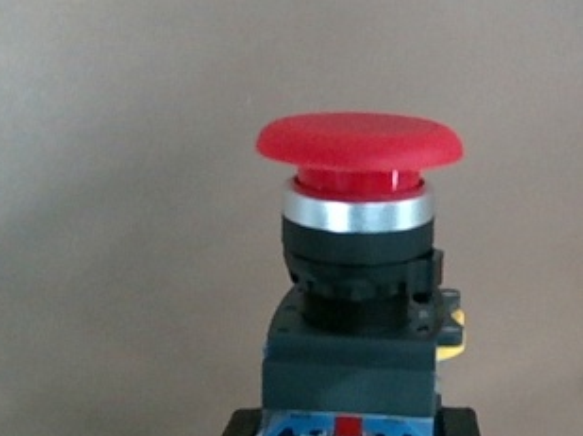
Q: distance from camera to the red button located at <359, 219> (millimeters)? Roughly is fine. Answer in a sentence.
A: The distance between the lens and the red button located at <359, 219> is 134 mm.
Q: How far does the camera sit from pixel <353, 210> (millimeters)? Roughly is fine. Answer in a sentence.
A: Seen from the camera, pixel <353, 210> lies at a depth of 134 mm.
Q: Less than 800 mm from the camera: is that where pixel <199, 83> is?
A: Yes.
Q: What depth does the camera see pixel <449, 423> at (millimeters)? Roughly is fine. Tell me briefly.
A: The z-distance from the camera to pixel <449, 423> is 147 mm.
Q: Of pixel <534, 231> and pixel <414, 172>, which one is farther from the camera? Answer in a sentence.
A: Seen from the camera, of pixel <414, 172> and pixel <534, 231> the further one is pixel <534, 231>.
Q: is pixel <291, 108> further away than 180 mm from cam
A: Yes.
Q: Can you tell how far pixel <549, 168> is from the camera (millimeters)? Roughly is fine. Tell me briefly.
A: Looking through the camera, pixel <549, 168> is about 378 mm away.
